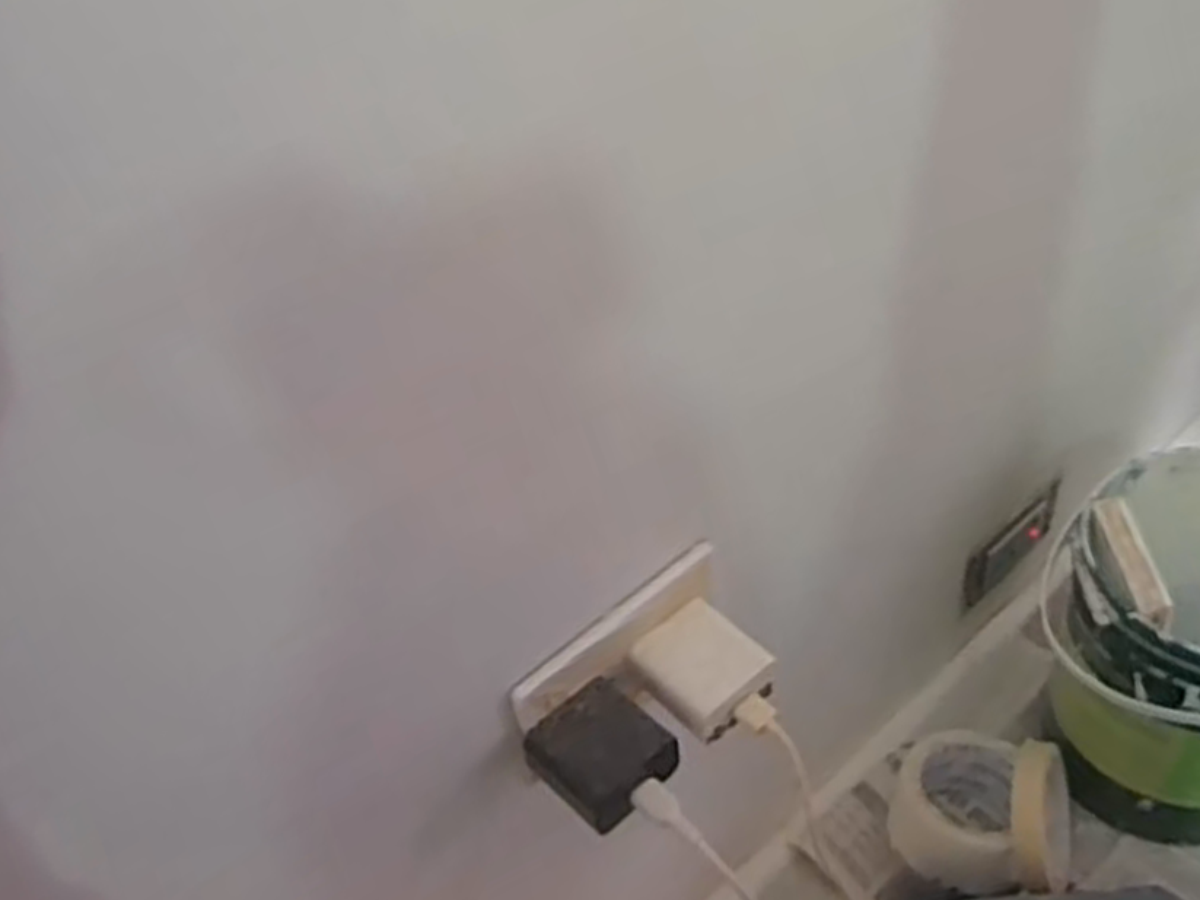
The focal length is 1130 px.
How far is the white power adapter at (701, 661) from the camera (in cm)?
52.4
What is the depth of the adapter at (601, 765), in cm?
49.8
